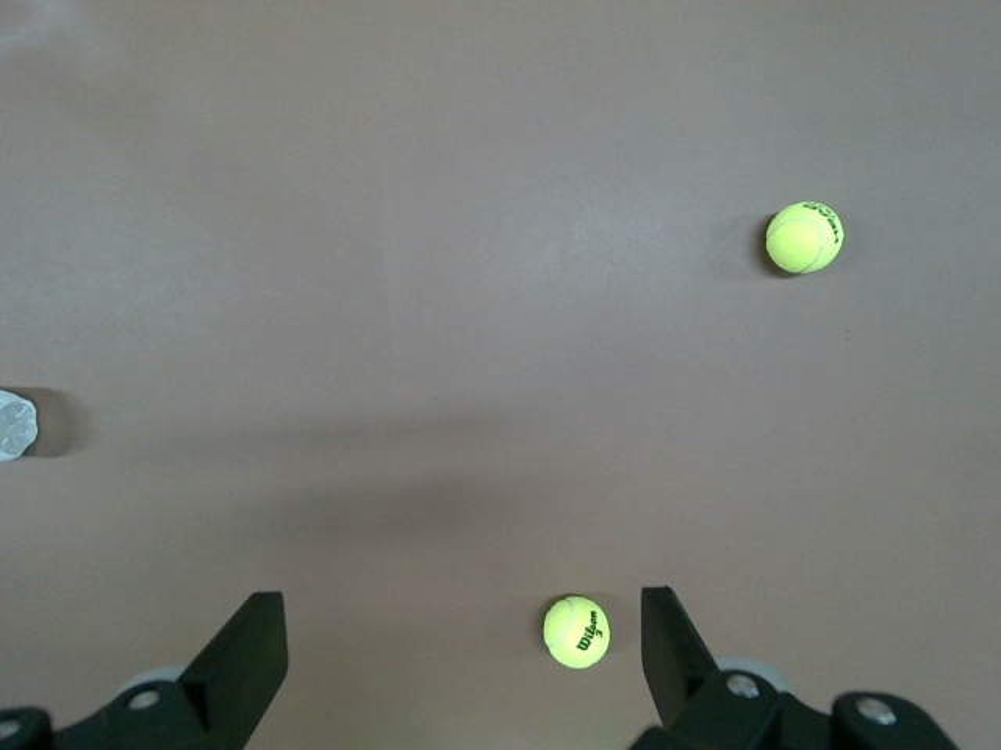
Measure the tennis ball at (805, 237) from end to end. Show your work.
Physical size ~ 6.5 cm
Edge pixels: (805, 202), (805, 272)
Apparent size = 272 - 202 = 70 px
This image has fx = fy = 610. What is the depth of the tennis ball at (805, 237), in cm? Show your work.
Distance = focal length * physical size / apparent size = 610 * 6.5 / 70 = 56.6 cm
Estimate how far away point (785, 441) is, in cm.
63.3
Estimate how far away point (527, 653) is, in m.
0.665
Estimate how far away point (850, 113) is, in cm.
59.7
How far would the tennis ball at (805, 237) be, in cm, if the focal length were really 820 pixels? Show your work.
Distance = focal length * physical size / apparent size = 820 * 6.5 / 70 = 76.1 cm
